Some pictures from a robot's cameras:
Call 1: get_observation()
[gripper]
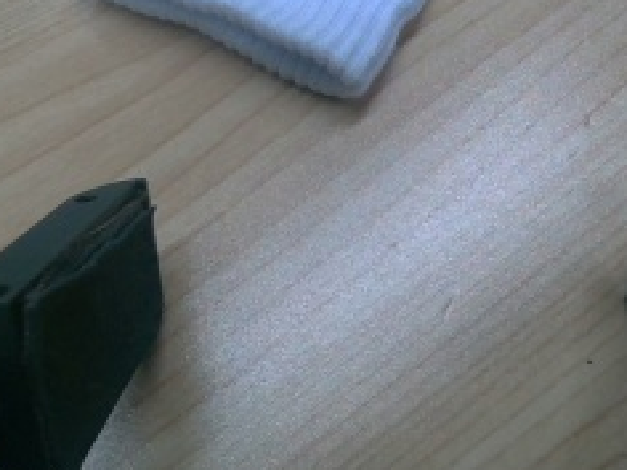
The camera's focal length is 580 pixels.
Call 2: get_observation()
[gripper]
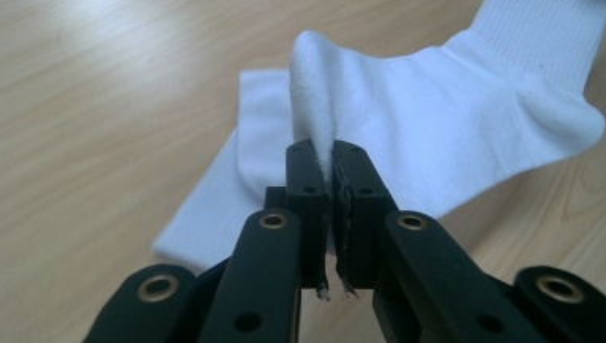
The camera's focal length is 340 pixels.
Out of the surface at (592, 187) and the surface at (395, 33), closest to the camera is the surface at (592, 187).
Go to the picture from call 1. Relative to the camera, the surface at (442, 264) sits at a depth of four inches.
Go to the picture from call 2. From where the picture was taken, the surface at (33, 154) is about nine inches away.
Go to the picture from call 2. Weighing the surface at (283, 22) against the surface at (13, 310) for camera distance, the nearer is the surface at (13, 310).
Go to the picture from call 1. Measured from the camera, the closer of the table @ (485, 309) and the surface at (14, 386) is the surface at (14, 386).
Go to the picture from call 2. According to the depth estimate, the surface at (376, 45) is eleven inches from the camera.
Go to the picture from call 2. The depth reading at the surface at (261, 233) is three inches.
